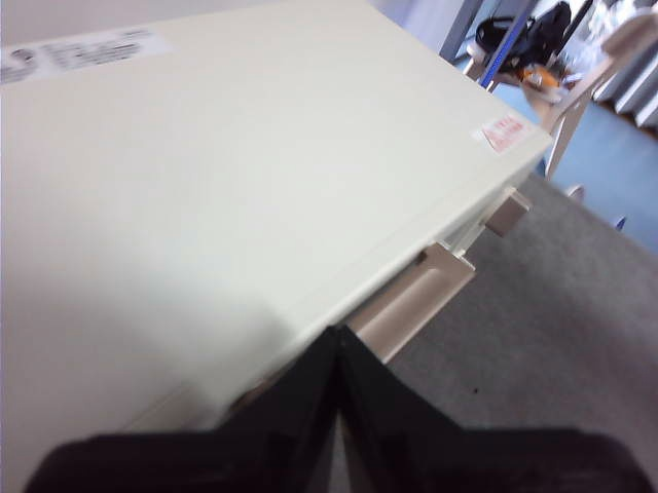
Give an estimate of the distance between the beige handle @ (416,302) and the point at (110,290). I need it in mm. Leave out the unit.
129

